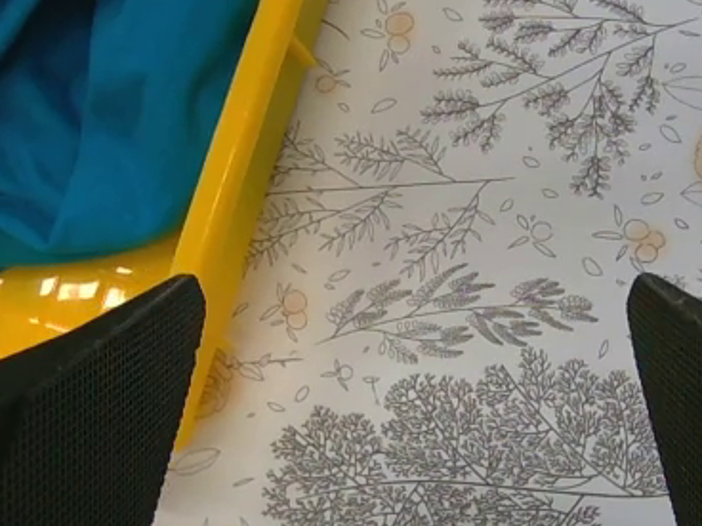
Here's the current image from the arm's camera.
<question>Would the gripper have to move left to line up with the teal cloth at <27, 29>?
a) No
b) Yes</question>
<answer>b) Yes</answer>
<question>Would the fingertips undershoot the level of the teal cloth at <27, 29> were the gripper moved 0.1 m forward along its axis?
a) Yes
b) No</question>
<answer>a) Yes</answer>
